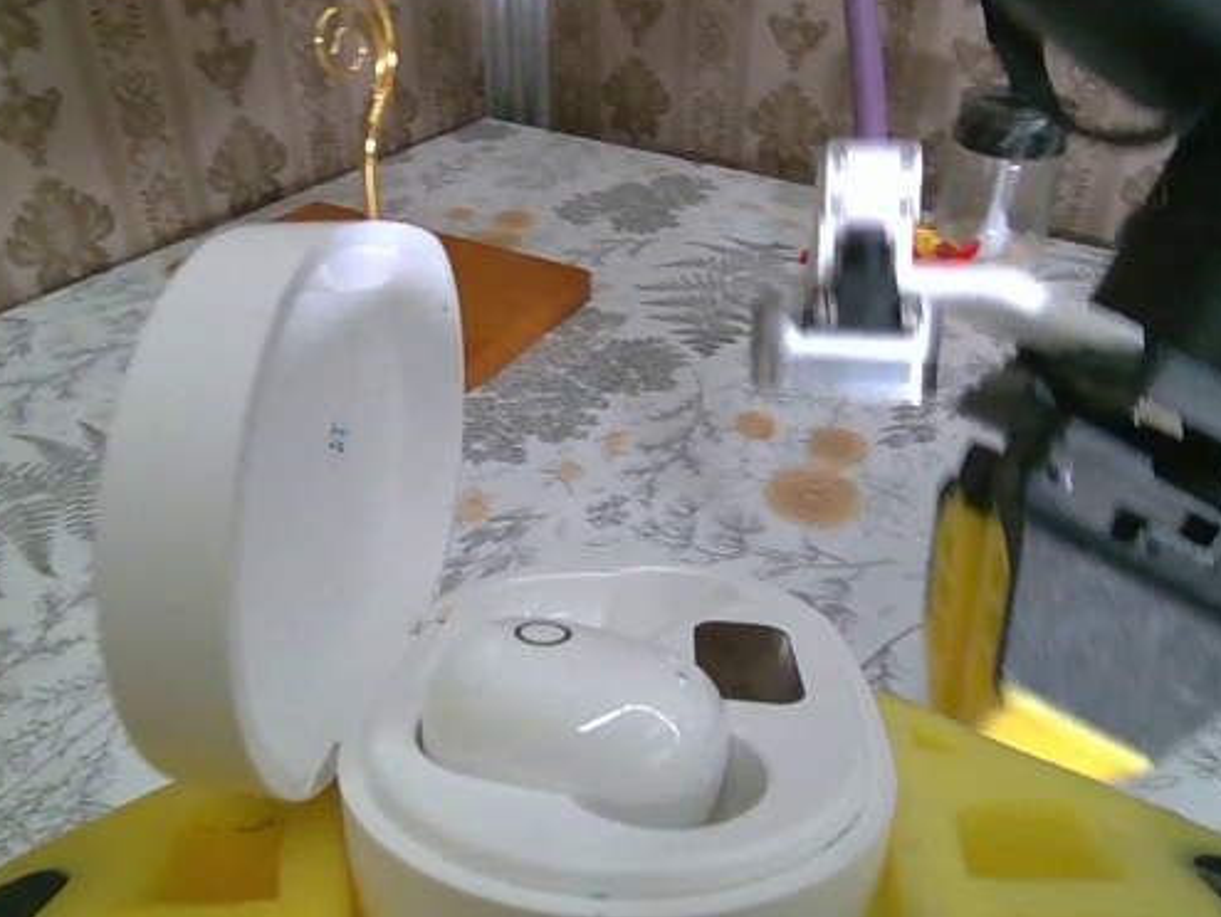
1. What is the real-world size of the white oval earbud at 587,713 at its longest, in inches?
0.8
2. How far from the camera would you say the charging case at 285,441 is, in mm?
58
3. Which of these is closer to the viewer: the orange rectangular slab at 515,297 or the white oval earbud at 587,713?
white oval earbud
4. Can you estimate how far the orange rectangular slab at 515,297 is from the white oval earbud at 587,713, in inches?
18.4
